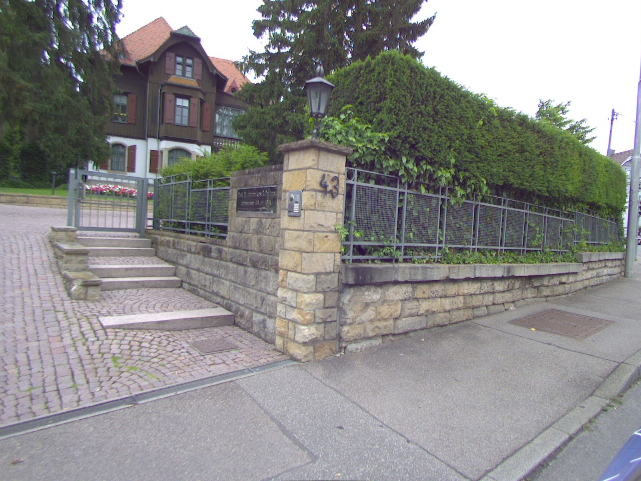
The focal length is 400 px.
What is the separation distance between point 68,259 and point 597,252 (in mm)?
10673

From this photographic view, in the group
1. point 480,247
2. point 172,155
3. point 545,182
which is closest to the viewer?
point 480,247

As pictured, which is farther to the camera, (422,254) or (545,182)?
(545,182)

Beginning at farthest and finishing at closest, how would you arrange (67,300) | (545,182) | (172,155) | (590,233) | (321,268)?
(172,155)
(590,233)
(545,182)
(67,300)
(321,268)

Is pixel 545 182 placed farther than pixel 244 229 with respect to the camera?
Yes

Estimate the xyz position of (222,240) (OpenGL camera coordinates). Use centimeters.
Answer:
(-137, 0, -558)

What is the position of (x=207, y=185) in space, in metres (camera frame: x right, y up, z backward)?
(-1.82, 0.85, -6.46)

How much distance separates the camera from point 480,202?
595 centimetres

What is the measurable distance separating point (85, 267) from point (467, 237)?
5.53m

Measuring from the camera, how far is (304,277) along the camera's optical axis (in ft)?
13.0

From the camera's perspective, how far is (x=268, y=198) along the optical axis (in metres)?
4.59

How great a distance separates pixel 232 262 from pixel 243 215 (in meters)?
0.65

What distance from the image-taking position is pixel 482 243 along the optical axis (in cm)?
626

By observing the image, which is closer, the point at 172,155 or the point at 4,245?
the point at 4,245

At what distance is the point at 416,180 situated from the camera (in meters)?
5.00

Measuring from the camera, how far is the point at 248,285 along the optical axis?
4.98 meters

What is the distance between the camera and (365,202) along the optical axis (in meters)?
4.69

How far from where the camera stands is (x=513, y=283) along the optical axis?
6504 mm

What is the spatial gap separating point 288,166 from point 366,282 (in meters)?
1.47

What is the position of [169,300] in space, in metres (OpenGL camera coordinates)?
(-2.08, -0.79, -5.53)

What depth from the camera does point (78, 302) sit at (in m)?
4.91

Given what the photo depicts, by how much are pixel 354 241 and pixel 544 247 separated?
493cm

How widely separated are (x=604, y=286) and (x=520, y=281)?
14.4 feet
